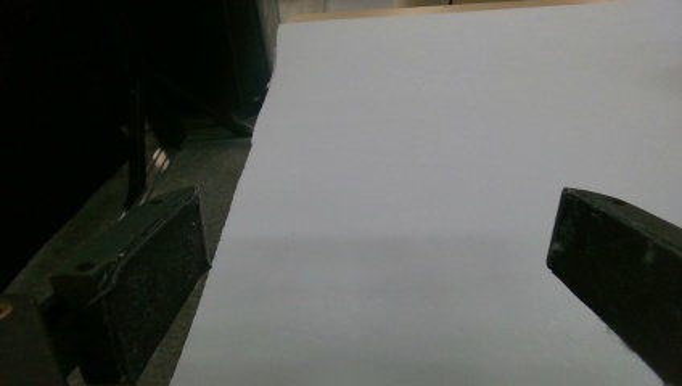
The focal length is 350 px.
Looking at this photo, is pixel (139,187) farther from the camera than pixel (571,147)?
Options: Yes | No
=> Yes
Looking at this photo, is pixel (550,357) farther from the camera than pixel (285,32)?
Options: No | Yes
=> No
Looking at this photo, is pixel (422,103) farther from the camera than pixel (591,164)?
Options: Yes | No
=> Yes
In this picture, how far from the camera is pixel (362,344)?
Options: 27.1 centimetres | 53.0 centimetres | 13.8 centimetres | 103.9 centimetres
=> 13.8 centimetres
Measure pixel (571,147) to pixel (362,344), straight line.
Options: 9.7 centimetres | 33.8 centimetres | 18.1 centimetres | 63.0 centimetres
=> 18.1 centimetres
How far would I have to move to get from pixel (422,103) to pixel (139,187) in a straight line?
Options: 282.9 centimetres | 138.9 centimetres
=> 138.9 centimetres
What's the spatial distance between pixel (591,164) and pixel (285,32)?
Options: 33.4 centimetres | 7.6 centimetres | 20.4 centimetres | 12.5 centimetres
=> 33.4 centimetres
